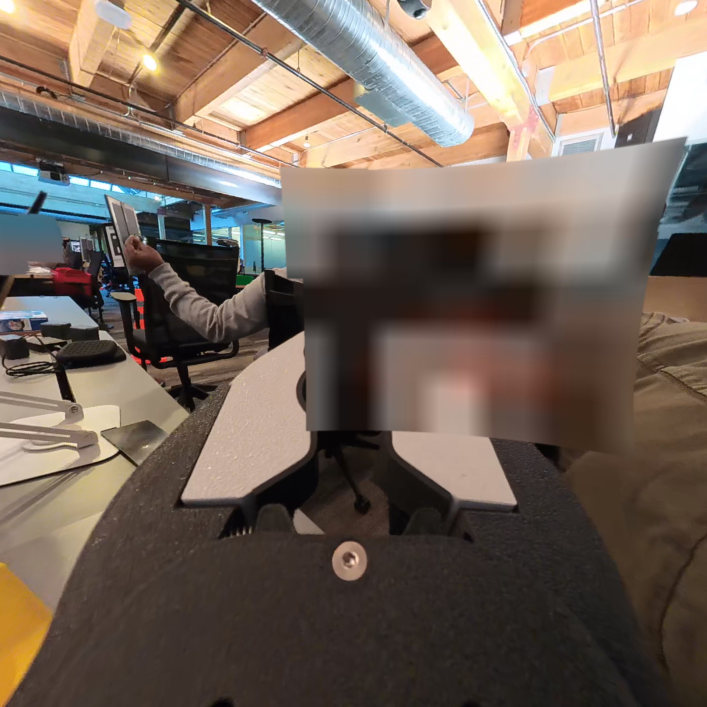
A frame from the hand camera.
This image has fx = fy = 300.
- The spot at (614,103): less than 5 ft from camera? (yes/no)
- No.
- Let me know the depth of the spot at (465,92). In feet, please. Roughly is fine.
- Looks like 12 ft.
- Is the desk at (95,382) or the spot at (633,68) the nearer one?
- The desk at (95,382), I think.
- Is the spot at (693,573) nearer than 0.3 ft to the camera or not? (yes/no)
- No.
- What is the Euclidean distance between the spot at (465,92) and the desk at (95,382)? In feet, please. Roughly is fine.
- They're about 15 ft apart.
- Report the depth value at the spot at (81,82). In feet, please. Roughly is fine.
- Around 12 ft.
